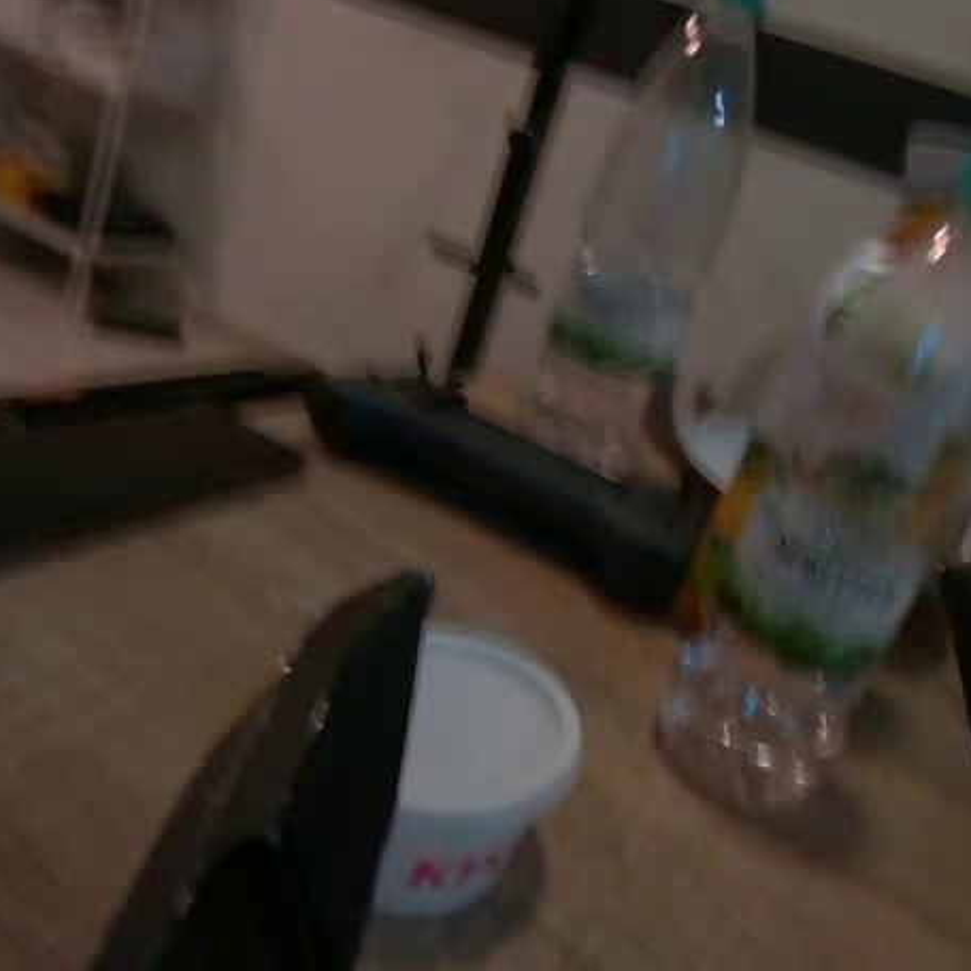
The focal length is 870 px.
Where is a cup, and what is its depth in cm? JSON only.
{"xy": [465, 769], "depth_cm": 20.4}
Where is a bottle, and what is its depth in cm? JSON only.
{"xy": [861, 524], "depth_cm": 26.1}
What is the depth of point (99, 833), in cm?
20.5
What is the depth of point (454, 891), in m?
0.211
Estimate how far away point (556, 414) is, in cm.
50.3
